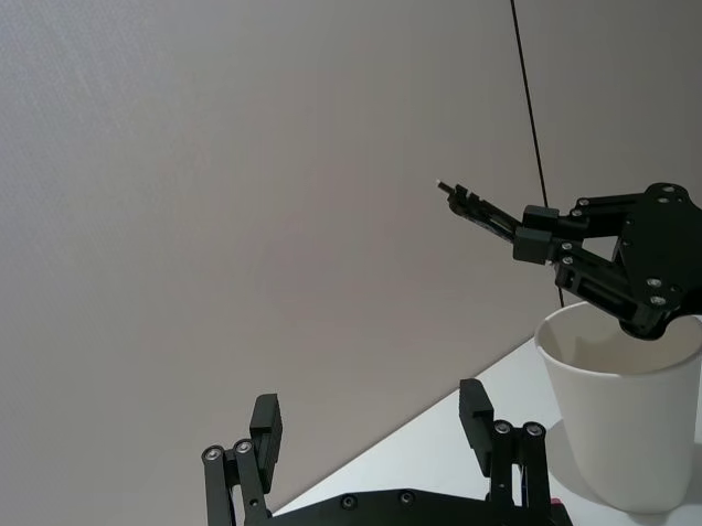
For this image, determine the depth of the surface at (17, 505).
262 mm, roughly.
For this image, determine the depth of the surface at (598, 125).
471 mm, roughly.
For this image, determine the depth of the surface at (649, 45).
490 mm, roughly.
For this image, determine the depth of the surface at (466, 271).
411 mm, roughly.
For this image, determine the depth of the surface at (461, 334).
419 mm, roughly.
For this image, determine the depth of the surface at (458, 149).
387 mm, roughly.
